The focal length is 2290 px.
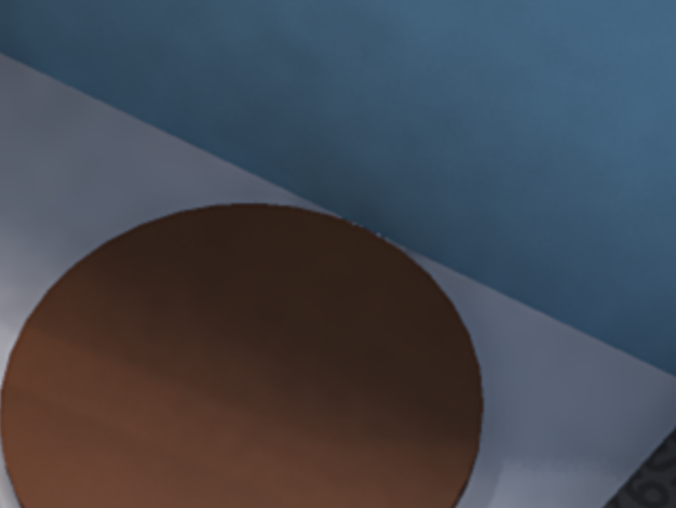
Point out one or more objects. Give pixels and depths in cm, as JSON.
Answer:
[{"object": "coaster", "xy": [240, 413], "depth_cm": 44.9}]

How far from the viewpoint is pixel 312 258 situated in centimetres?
47.1

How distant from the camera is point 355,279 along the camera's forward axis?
46.7 cm

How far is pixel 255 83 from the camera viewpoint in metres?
0.462

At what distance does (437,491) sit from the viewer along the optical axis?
0.438 m

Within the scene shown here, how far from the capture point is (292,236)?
47.4 cm

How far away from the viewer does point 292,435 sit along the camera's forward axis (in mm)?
446
